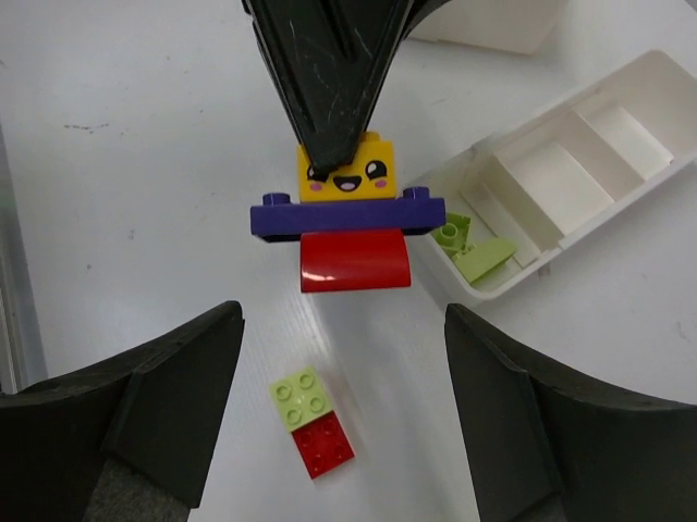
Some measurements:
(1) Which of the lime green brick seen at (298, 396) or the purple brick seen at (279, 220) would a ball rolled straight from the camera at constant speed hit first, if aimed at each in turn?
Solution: The purple brick.
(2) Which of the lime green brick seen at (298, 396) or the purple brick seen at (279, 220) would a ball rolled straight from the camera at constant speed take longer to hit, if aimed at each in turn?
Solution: The lime green brick.
